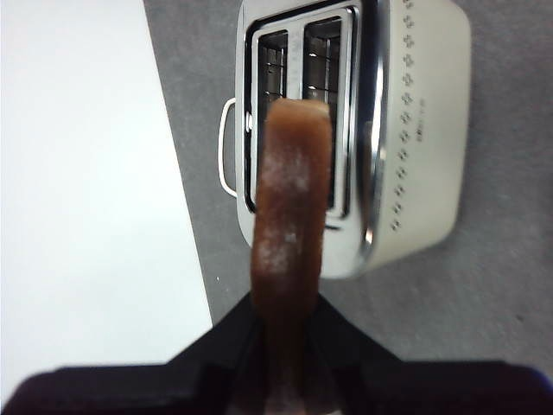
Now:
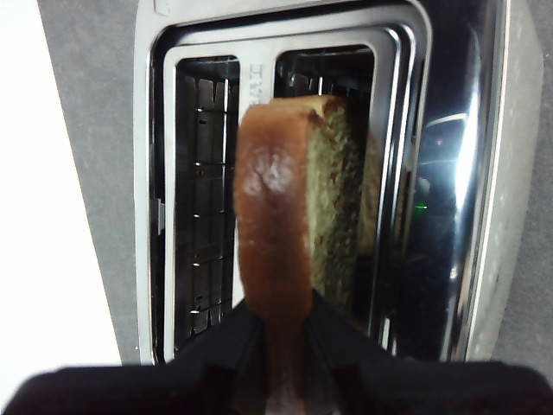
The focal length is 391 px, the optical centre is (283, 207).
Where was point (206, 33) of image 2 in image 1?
[272, 22]
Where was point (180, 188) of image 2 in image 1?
[259, 105]
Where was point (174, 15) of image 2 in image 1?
[257, 14]
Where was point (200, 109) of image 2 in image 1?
[269, 63]
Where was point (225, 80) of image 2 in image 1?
[281, 49]
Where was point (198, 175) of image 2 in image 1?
[267, 100]
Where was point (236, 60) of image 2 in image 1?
[286, 32]
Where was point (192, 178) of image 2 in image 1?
[264, 102]
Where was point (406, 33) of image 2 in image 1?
[354, 8]
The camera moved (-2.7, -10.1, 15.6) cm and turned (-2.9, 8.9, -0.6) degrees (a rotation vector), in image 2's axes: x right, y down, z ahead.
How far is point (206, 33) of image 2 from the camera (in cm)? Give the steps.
Same point in image 1: (272, 22)
Lens distortion: small
Without the rotation = (272, 22) rotated by (2.9, -8.9, 0.6) degrees = (211, -7)
Disparity in y = -7 - 33 = -40 px
Pixels from centre = -7 - 207 = -214 px
Depth = (focal length * move down - pixels from centre * move ahead) / disparity = (391 * (-10.1) - (-214) * 15.6) / (-40) = (-3949.1 - (-3338.4)) / (-40) = -610.7 / (-40) = 15.3 cm
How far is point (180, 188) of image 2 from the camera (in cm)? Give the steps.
Same point in image 1: (259, 105)
Lens distortion: small
Without the rotation = (259, 105) rotated by (2.9, -8.9, 0.6) degrees = (197, 80)
Disparity in y = 80 - 188 = -108 px
Pixels from centre = 80 - 207 = -127 px
Depth = (focal length * move down - pixels from centre * move ahead) / disparity = (391 * (-10.1) - (-127) * 15.6) / (-108) = (-3949.1 - (-1981.2)) / (-108) = -1967.9 / (-108) = 18.2 cm
